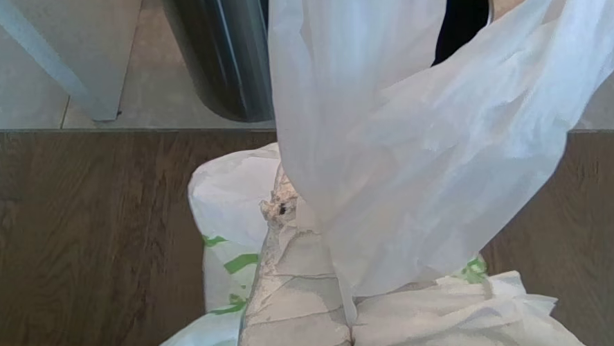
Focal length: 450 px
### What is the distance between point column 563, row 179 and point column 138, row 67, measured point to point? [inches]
30.4 in or so.

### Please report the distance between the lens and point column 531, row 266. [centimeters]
Roughly 67.5 cm.

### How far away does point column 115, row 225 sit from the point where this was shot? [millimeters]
Point column 115, row 225 sits about 728 mm away.

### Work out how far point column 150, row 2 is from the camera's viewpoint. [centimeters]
Estimated at 91.1 cm.

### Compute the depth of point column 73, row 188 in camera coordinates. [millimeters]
I'd say 756 mm.

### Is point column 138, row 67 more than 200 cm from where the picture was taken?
No.

